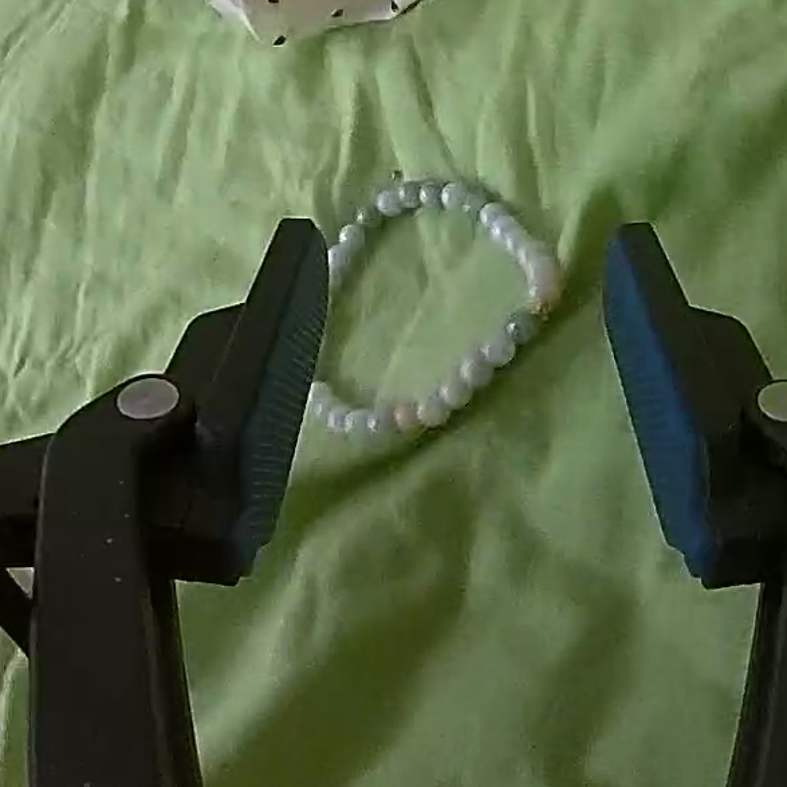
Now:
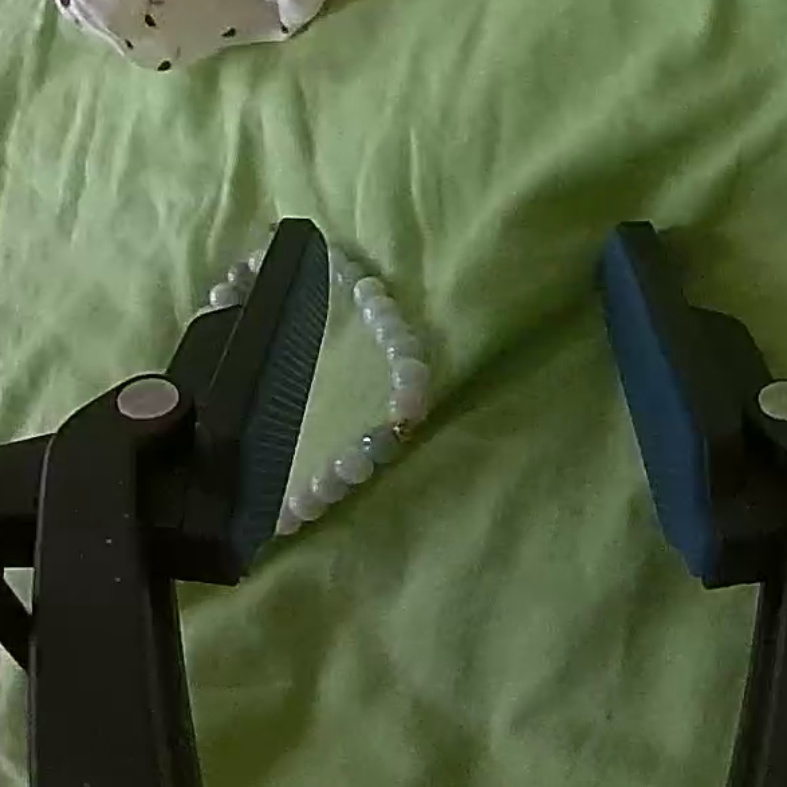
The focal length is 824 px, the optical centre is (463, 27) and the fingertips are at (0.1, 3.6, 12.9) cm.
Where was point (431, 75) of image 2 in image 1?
[543, 38]
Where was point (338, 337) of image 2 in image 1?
[463, 255]
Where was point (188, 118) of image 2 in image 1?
[297, 88]
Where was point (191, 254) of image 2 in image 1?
[316, 202]
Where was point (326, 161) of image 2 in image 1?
[446, 114]
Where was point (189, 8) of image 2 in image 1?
out of view
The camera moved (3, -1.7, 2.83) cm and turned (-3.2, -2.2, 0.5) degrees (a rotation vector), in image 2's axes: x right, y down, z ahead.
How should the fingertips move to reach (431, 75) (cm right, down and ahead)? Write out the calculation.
Match in image 1: (543, 38)
Lens distortion: small
With the camera's turn undone = (543, 38) rotated by (3.2, 2.2, -0.5) degrees = (575, -9)
Parallax in x = 575 - 431 = 144 px
Pixels from centre = 575 - 463 = 112 px
Depth = (focal length × move right - pixels from centre × move ahead) / parallax = (824 × 3 - 112 × 2.83) / 144 = (2472 - 316.96) / 144 = 2155.04 / 144 = 15.0 cm
Right of the camera = (x - centre x) × depth / focal length = (431 - 463) × 15.0 / 824 = -0.6 cm
Down from the camera = (y - centre y) × depth / focal length = (75 - 27) × 15.0 / 824 = 0.9 cm
Offset = (right, down, depth) - fingertips = (-0.6, 0.9, 15.0) - (0.1, 3.6, 12.9) = (-0.7, -2.7, 2.1) cm
Would the fingertips close on that exact spot? no
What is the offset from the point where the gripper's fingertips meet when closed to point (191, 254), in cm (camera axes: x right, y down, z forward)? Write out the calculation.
Match in image 1: (316, 202)
Lens distortion: too large to triangulate
Depth ≈ 16.1 cm
Right of the camera ≈ -5.7 cm
Down from the camera ≈ 4.7 cm
Offset = (right, down, depth) - fingertips = (-5.7, 4.7, 16.1) - (0.1, 3.6, 12.9) = (-5.8, 1.1, 3.2) cm
Would the fingertips close on that exact spot? no
